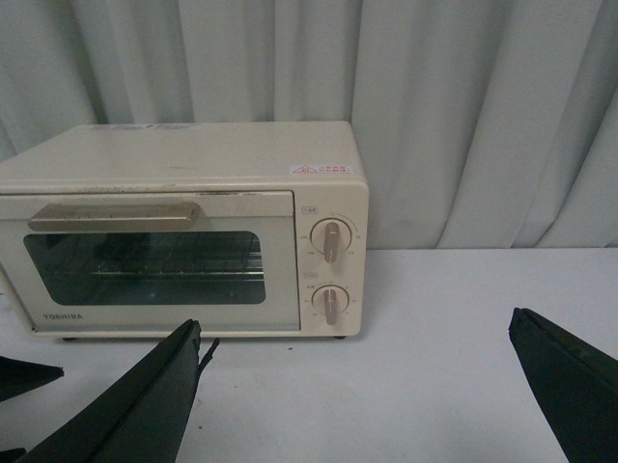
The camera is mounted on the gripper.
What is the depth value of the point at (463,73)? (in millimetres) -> 461 millimetres
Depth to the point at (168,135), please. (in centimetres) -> 44.4 centimetres
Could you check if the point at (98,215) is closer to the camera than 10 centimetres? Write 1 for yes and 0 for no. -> 0
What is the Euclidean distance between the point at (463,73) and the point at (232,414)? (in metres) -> 0.460 metres
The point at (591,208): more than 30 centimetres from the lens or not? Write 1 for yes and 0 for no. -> 1
